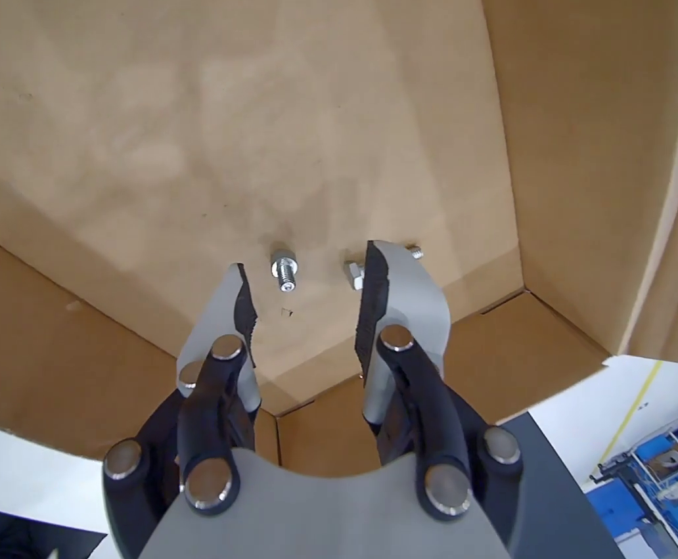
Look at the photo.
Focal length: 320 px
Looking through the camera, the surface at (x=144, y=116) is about 10.5 centimeters away.
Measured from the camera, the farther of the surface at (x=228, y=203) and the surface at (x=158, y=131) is the surface at (x=228, y=203).
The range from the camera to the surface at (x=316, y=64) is 10.8 centimeters.
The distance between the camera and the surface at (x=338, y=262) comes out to 16.4 centimeters.
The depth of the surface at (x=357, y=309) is 18.9 centimeters.
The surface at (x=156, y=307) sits 15.3 centimeters from the camera.
